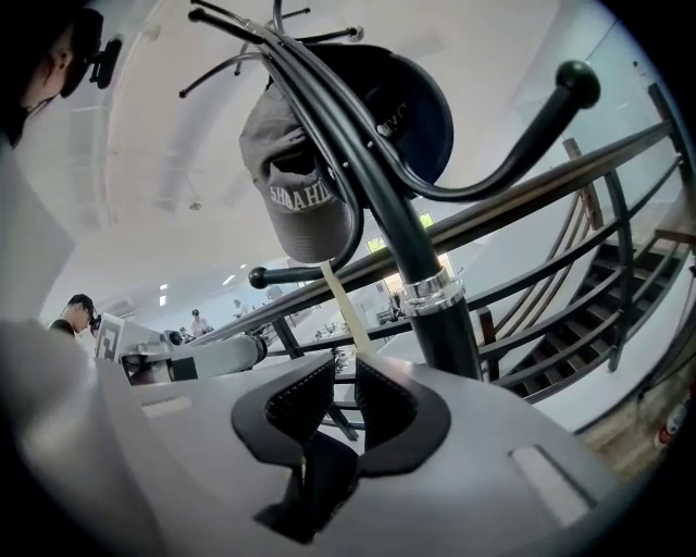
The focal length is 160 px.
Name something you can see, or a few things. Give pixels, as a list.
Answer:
- pale umbrella strap (342,300)
- dark umbrella (317,479)

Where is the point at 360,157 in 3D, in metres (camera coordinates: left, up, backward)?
(-0.011, 0.089, -0.110)

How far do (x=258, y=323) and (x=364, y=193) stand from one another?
0.75 metres

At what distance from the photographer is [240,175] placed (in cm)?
268.7

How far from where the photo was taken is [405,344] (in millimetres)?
2065

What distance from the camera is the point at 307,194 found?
0.505ft

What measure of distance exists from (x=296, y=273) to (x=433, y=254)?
0.12 meters

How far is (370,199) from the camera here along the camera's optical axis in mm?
118

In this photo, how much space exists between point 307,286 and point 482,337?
2147 mm

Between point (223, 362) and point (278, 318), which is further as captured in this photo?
point (278, 318)

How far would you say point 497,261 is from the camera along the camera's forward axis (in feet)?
4.66

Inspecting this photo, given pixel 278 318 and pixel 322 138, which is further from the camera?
pixel 278 318

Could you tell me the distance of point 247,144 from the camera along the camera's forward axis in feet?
0.50

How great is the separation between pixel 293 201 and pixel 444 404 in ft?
0.63

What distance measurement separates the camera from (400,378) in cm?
6.8

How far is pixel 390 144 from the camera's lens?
0.325ft

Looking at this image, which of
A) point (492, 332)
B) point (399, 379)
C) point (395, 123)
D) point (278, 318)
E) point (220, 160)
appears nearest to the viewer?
point (399, 379)

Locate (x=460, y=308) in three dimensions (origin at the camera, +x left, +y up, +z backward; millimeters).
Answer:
(-84, -25, -105)
